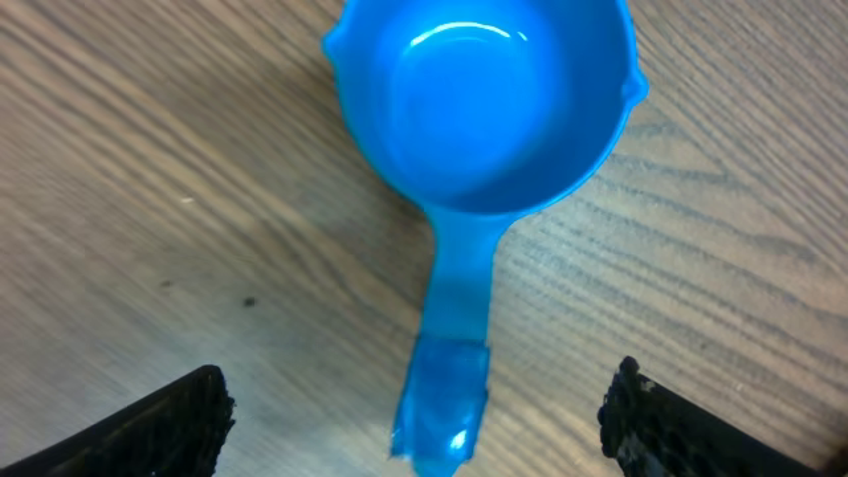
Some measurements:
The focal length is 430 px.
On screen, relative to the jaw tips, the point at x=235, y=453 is lower.
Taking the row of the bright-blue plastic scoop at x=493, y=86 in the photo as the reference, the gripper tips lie below it.
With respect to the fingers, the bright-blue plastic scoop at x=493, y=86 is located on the right.
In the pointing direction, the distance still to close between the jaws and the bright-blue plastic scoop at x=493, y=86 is 11 centimeters.
